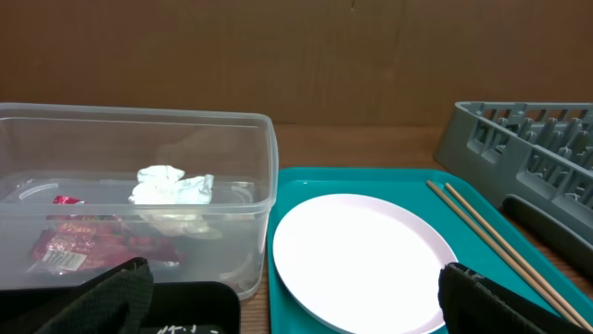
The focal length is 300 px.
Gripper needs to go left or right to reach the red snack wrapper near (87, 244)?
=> left
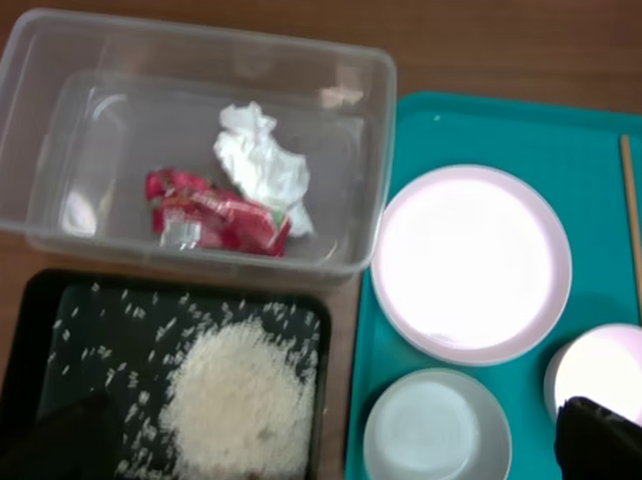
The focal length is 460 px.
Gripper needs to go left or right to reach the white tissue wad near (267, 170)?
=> left
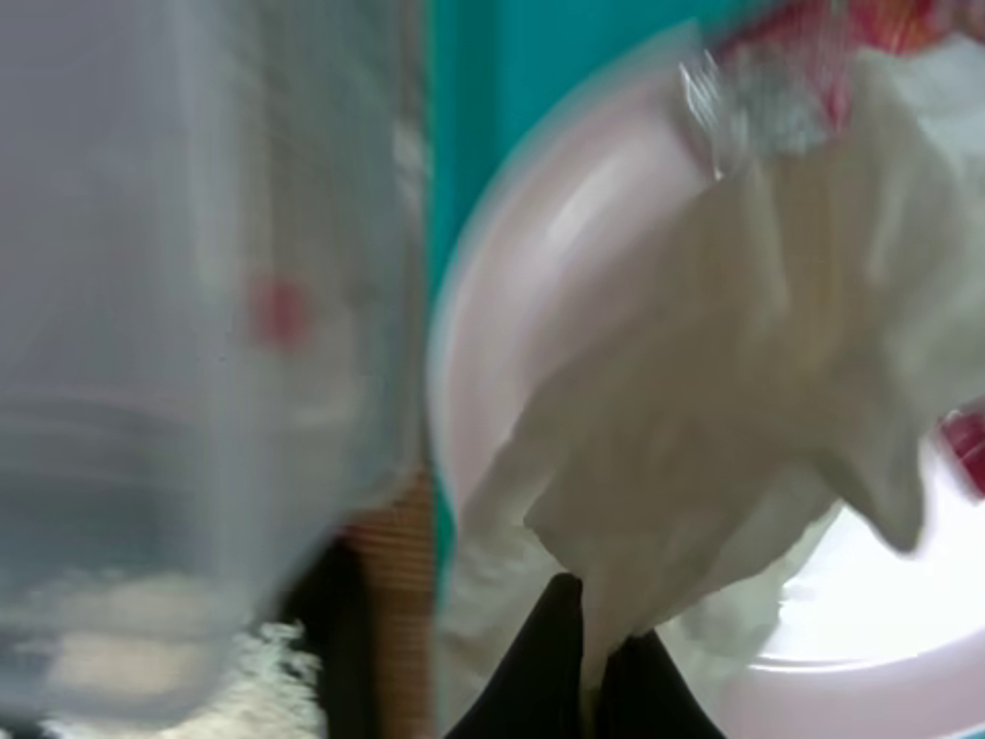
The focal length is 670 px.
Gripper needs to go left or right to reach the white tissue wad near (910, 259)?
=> right
